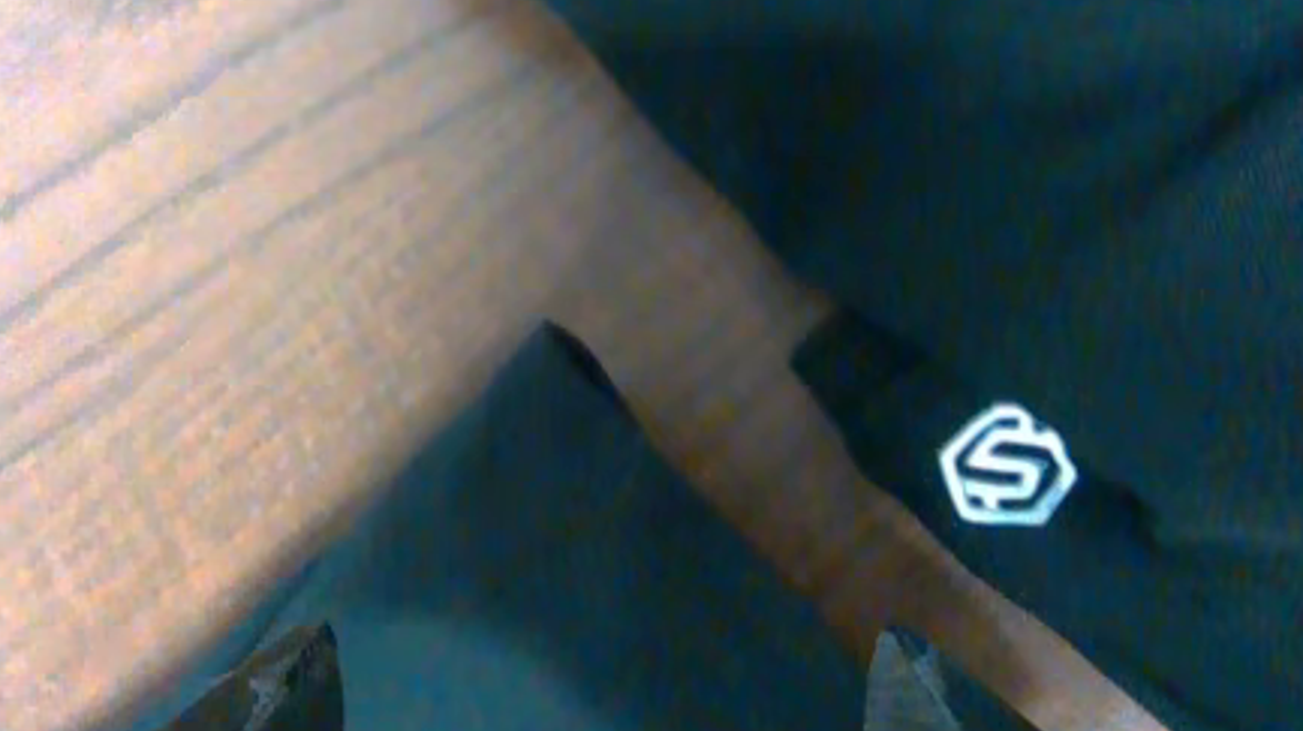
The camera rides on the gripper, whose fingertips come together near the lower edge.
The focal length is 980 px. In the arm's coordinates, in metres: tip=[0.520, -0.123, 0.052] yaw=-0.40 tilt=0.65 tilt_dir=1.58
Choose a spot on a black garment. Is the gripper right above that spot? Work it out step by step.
Black garment: at (1105, 67)
Where the gripper would land: (706, 636)
Offset right in the picture ≈ 0.054 m
Offset up in the picture ≈ 0.072 m
Picture right, in the arm's axes = (cos(yaw), sin(yaw)) = (cos(-0.40), sin(-0.40)) = (0.921, -0.389)
Picture up, in the arm's axes = (-sin(yaw), cos(yaw)) = (0.389, 0.921)
Move = offset right × picture right + offset up × picture up = 0.054 × (0.921, -0.389) + 0.072 × (0.389, 0.921) = (0.078, 0.045) m
New position = tip + move = (0.520, -0.123) + (0.078, 0.045) = (0.598, -0.078) m
Length of the move = √(0.078² + 0.045²) = 0.090 m
Lined up (within 0.02 m)? 0.090 ≥ 0.02, so no
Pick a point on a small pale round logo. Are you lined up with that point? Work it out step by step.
Small pale round logo: at (1006, 455)
Where the gripper would land: (706, 636)
Offset right in the picture ≈ 0.041 m
Offset up in the picture ≈ 0.025 m
Picture right, in the arm's axes = (cos(yaw), sin(yaw)) = (cos(-0.40), sin(-0.40)) = (0.921, -0.389)
Picture up, in the arm's axes = (-sin(yaw), cos(yaw)) = (0.389, 0.921)
Move = offset right × picture right + offset up × picture up = 0.041 × (0.921, -0.389) + 0.025 × (0.389, 0.921) = (0.047, 0.007) m
New position = tip + move = (0.520, -0.123) + (0.047, 0.007) = (0.567, -0.116) m
Length of the move = √(0.047² + 0.007²) = 0.048 m
Lined up (within 0.02 m)? 0.048 ≥ 0.02, so no
